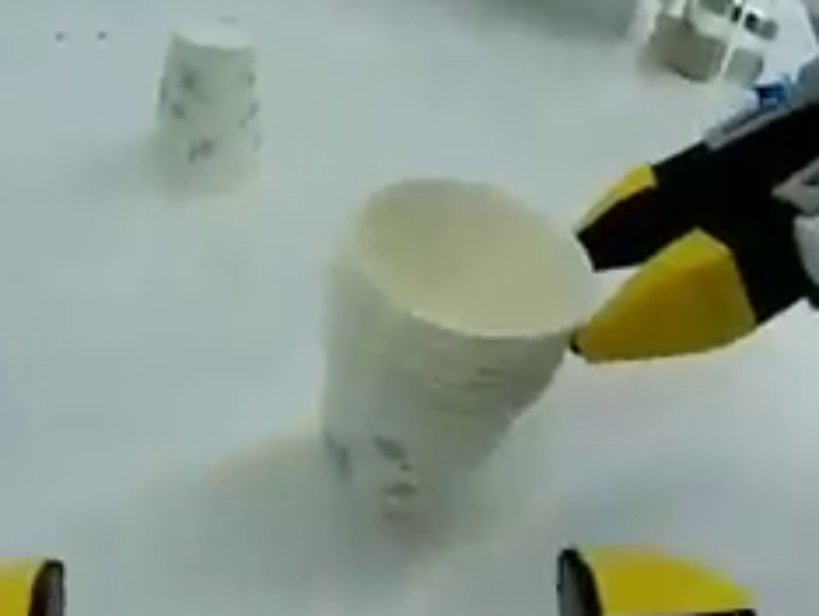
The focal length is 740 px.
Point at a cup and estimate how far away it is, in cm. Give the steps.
Location: (204, 99)
Edge pixels: (210, 26), (210, 187)
Size in pixels = 187 - 26 = 161 px
True size ≈ 8.9 cm
Depth = focal length × true size / size in pixels = 740 × 8.9 / 161 = 40.9 cm
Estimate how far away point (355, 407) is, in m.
0.222
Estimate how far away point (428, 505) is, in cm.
25.9
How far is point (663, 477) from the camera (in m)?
0.287
